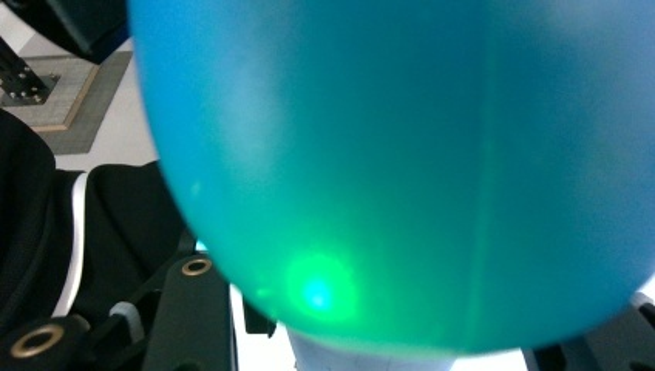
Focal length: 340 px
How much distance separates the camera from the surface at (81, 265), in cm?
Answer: 29.6
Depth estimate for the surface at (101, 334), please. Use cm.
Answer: 6.7
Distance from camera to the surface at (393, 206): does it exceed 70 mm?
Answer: No.
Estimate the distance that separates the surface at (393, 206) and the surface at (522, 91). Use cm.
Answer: 2.3
